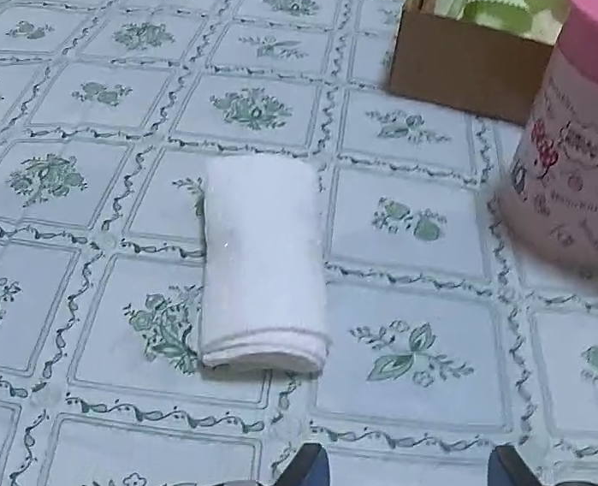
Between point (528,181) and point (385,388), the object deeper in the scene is point (528,181).
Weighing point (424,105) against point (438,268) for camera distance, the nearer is point (438,268).
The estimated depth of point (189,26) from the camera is 18.7 in.
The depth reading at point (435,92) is 16.2 in.
